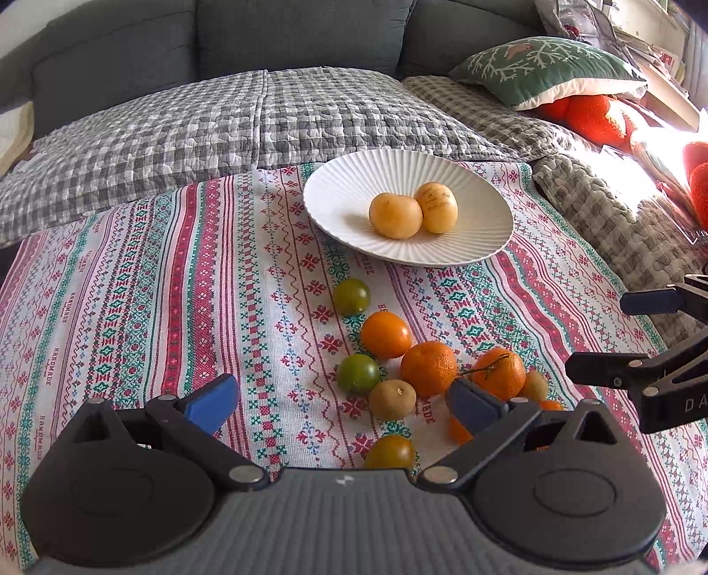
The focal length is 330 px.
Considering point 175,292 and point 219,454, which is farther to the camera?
point 175,292

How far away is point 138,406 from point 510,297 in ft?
1.060

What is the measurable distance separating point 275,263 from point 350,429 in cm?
16.1

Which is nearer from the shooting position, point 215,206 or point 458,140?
point 215,206

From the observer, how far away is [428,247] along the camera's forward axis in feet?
0.962

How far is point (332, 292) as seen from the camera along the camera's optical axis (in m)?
0.259

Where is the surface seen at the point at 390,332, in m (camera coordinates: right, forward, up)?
(0.032, 0.227, -0.021)

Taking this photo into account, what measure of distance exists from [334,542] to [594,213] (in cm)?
48.2

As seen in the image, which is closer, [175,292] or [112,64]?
[175,292]

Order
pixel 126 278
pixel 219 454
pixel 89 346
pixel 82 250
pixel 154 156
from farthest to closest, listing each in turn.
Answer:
pixel 154 156
pixel 82 250
pixel 126 278
pixel 89 346
pixel 219 454

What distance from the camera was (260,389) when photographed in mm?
211

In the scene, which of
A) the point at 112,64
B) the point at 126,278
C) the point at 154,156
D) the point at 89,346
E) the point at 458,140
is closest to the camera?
the point at 89,346

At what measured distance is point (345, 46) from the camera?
668 millimetres

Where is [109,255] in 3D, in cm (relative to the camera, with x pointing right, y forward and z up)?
(-26.5, 30.0, 5.4)

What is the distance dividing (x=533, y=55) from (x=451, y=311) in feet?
1.895

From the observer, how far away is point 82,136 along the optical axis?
48.6cm

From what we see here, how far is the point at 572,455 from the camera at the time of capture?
0.055 m

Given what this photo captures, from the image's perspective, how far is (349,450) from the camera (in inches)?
7.54

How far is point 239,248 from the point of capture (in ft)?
0.998

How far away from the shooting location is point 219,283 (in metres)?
0.270

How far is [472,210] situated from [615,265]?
0.216 m

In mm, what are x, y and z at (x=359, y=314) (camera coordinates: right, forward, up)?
(12, 265, -9)

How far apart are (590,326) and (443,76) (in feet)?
2.633
